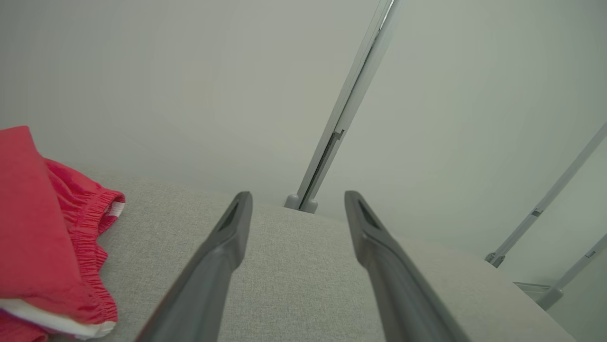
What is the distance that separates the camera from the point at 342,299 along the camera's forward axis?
0.301 m

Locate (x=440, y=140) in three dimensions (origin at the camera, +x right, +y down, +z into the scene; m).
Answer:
(0.477, -0.147, 0.803)

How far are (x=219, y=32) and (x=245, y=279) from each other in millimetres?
580

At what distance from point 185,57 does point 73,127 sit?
1.186 feet

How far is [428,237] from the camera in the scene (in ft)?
3.340

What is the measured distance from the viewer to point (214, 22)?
1.801 ft

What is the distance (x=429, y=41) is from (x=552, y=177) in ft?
2.930

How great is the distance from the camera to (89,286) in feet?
0.565

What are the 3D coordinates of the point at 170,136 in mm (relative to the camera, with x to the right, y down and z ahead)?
(-378, -130, 653)

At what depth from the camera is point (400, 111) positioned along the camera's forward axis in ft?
2.406

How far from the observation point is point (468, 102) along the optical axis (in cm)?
75.2

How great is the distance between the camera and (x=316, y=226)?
1.491ft

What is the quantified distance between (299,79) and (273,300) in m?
0.568

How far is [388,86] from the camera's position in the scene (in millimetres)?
691

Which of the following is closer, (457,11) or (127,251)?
(127,251)

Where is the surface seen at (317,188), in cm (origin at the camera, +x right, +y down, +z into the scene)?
(4.9, 2.1, 82.0)

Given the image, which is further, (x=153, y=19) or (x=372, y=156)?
(x=372, y=156)

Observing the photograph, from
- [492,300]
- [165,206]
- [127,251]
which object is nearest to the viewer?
[127,251]

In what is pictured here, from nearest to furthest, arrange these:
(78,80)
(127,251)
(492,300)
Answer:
1. (127,251)
2. (492,300)
3. (78,80)

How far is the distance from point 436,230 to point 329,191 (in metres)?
0.553

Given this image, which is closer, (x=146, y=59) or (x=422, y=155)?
(x=146, y=59)

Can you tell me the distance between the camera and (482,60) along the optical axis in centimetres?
69.3

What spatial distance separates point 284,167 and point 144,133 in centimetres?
40.9
